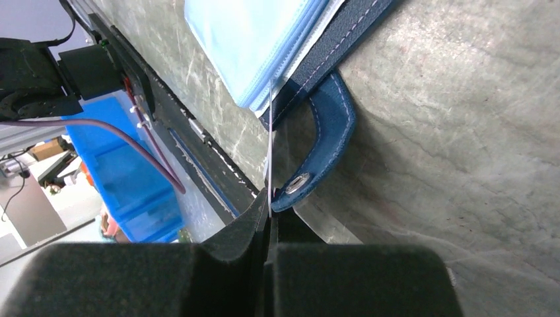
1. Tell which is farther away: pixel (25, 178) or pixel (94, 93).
pixel (25, 178)
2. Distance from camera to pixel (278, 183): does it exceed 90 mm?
yes
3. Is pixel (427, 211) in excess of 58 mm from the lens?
yes
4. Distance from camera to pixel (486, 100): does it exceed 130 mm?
no
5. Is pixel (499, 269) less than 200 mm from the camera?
yes
